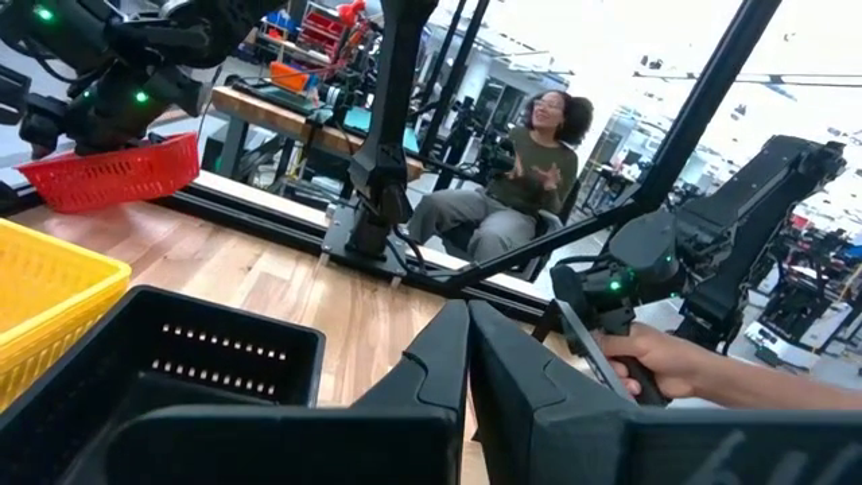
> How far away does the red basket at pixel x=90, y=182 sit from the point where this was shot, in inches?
18.0 inches
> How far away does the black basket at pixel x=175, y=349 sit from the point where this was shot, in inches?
11.2 inches
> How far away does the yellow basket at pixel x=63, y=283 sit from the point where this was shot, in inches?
9.9 inches
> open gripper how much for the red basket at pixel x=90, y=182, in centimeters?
5.6 centimeters
